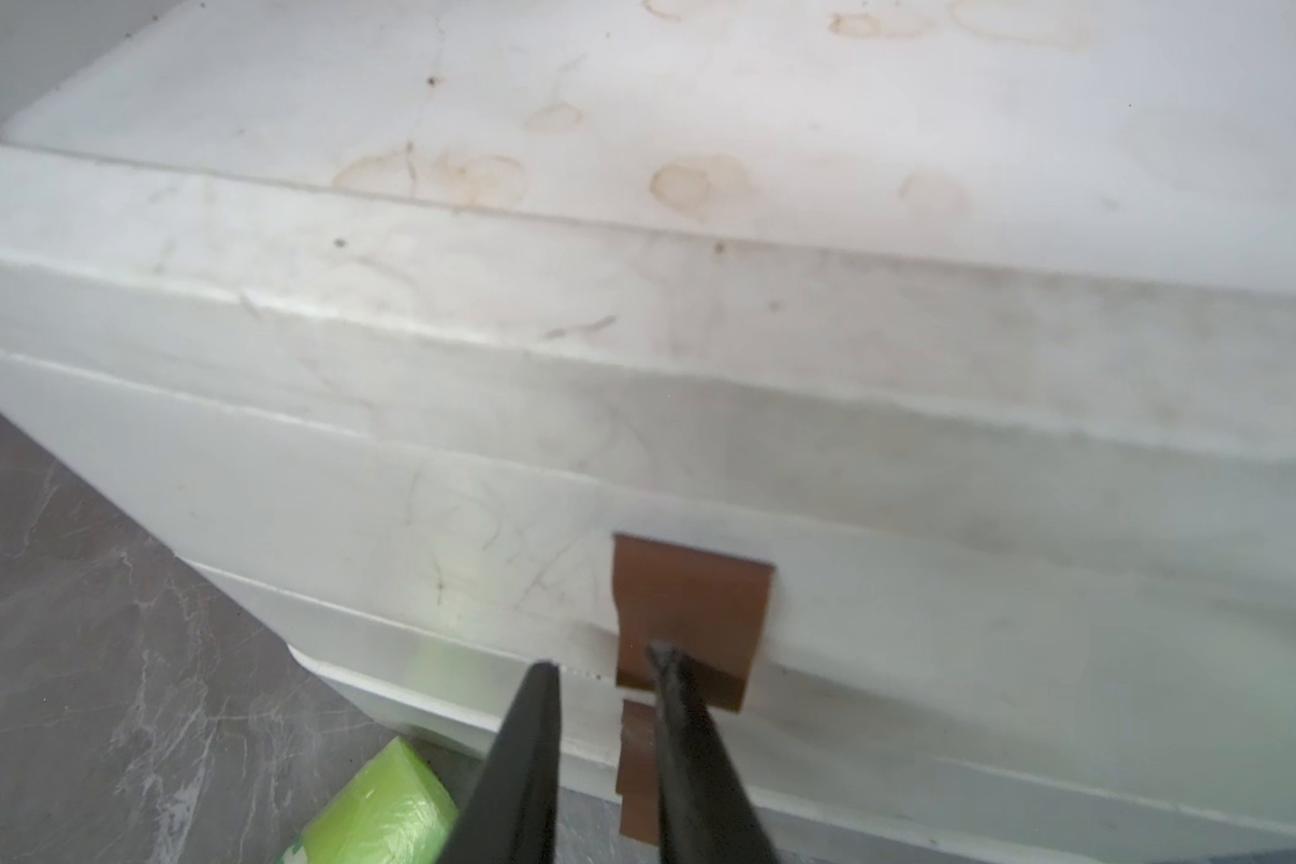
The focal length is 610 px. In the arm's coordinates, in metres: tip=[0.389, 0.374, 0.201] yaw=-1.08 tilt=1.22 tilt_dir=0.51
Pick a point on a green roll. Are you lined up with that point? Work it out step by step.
Green roll: pixel (360, 854)
Where the gripper would land if it went straight down: (609, 692)
Offset right in the image ≈ -0.088 m
Offset up in the image ≈ -0.005 m
Image right, in the arm's axes = (cos(yaw), sin(yaw)) = (cos(-1.08), sin(-1.08)) = (0.471, -0.882)
Image up, in the arm's axes = (-sin(yaw), cos(yaw)) = (0.882, 0.471)
Move = offset right * image right + offset up * image up = -0.088 * (0.471, -0.882) + (-0.005) * (0.882, 0.471) = (-0.046, 0.075) m
Target = tip + move = (0.389, 0.374) + (-0.046, 0.075) = (0.343, 0.449) m
Length of the move = sqrt((-0.046)^2 + 0.075^2) = 0.088 m
Lined up (within 0.02 m)? 0.088 >= 0.02, so no
